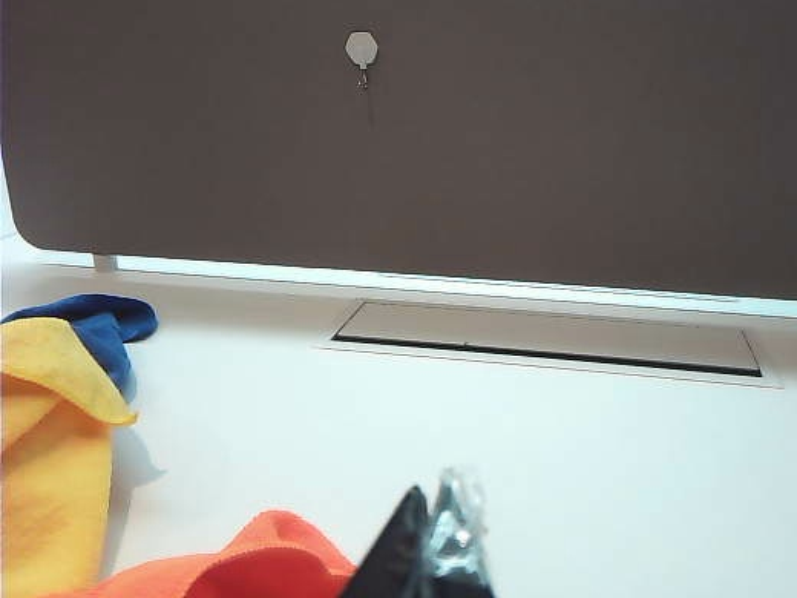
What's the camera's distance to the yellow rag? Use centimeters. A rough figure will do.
Roughly 39 cm from the viewpoint.
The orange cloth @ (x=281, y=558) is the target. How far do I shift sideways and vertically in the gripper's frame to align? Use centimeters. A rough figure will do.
The gripper should go 8 cm left and 18 cm down.
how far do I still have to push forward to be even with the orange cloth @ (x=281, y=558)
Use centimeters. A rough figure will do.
Approximately 11 cm.
